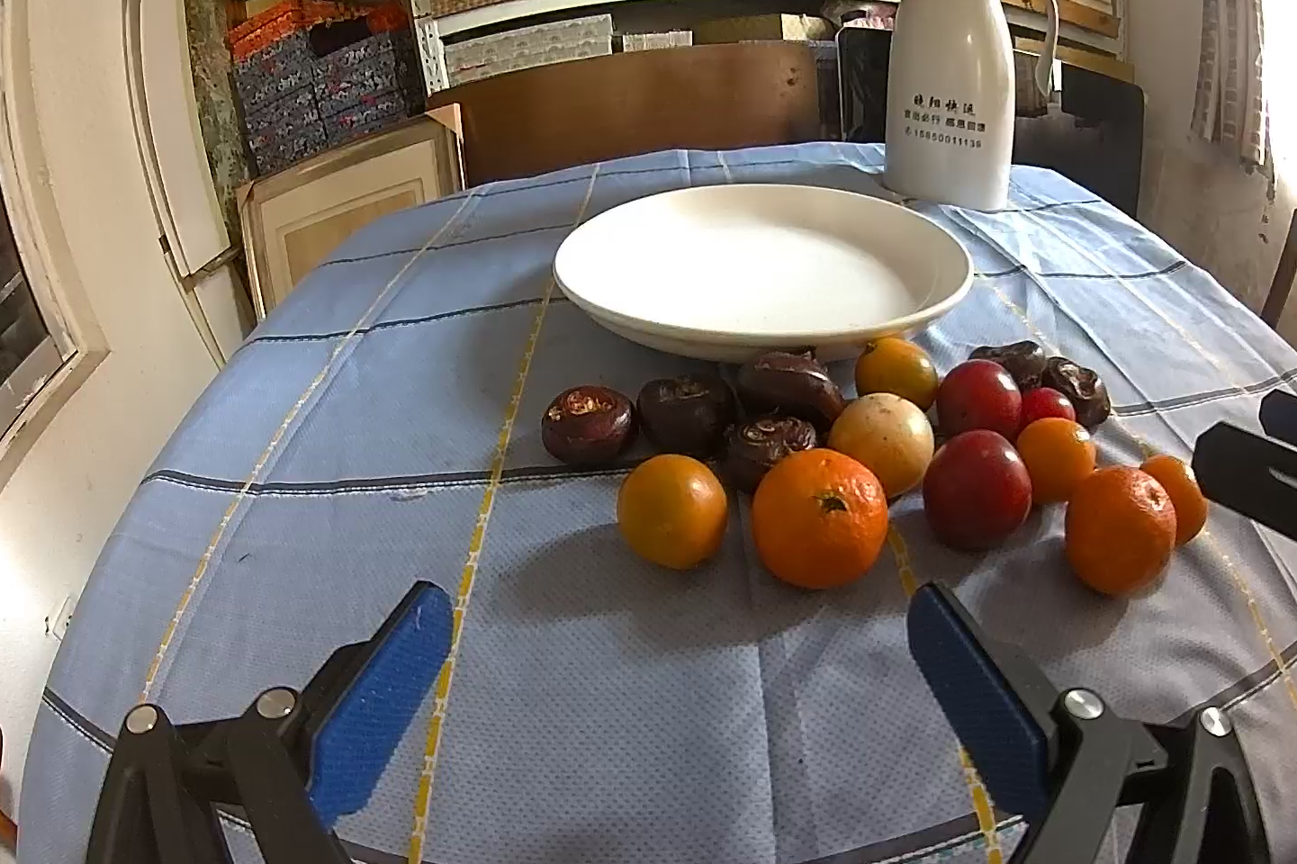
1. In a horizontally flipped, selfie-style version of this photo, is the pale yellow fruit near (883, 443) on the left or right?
left
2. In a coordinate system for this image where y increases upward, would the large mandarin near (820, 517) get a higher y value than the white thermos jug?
no
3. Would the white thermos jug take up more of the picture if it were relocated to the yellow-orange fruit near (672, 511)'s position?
yes
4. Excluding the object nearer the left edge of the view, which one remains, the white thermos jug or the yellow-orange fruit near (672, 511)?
the white thermos jug
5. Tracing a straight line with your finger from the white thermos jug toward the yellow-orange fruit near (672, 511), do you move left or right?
left
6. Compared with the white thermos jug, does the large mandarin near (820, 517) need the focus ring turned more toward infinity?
no
